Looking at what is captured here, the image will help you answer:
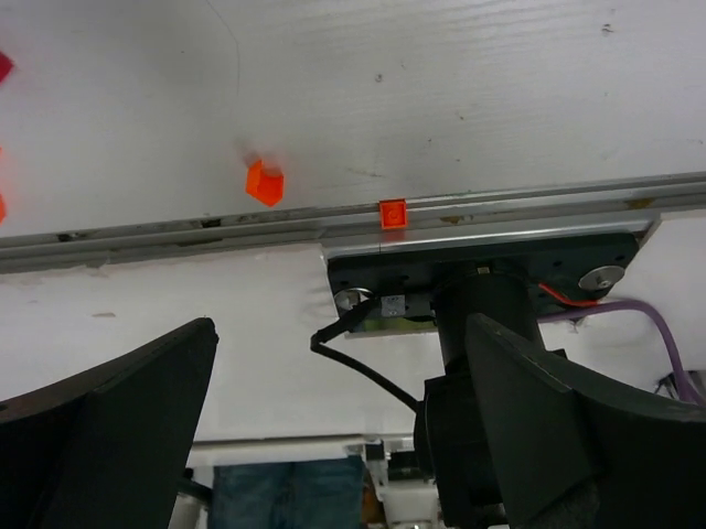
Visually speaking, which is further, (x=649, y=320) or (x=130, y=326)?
(x=649, y=320)

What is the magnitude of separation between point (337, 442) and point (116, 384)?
630mm

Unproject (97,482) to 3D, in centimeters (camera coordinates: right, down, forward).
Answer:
(-4.9, 4.1, 8.2)

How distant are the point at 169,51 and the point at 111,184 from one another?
86 mm

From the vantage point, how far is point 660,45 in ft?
0.563

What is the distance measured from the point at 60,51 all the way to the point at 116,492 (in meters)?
0.161

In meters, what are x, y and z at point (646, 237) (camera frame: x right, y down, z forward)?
(0.186, -0.019, 0.275)

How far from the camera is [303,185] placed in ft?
0.742

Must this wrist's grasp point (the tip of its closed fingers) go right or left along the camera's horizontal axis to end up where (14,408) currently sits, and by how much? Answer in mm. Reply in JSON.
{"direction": "left", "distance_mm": 53}

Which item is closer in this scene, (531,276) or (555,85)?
(555,85)

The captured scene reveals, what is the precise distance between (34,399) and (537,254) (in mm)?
279

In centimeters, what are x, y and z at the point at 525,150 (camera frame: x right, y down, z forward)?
(8.4, -5.8, 21.3)

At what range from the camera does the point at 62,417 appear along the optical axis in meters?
0.072

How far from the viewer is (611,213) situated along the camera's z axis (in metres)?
0.269

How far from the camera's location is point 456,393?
0.719 feet

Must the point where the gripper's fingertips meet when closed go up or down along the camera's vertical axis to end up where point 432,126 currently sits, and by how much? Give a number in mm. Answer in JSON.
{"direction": "up", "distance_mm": 84}

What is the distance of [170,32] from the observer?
0.522 feet

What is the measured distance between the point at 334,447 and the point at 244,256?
504 mm

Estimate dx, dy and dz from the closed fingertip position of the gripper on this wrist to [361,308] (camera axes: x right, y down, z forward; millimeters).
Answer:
(9, 8, 148)

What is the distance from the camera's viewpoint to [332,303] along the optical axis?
0.320 m

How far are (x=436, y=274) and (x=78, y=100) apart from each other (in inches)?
8.47

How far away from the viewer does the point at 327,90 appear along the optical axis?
0.182 meters

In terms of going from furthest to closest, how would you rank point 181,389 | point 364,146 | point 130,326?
point 130,326, point 364,146, point 181,389

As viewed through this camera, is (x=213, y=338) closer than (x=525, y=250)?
Yes

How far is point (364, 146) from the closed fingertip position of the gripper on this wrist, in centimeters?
9.7

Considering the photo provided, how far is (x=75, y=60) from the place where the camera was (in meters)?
0.166

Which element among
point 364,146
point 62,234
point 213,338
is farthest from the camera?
point 62,234
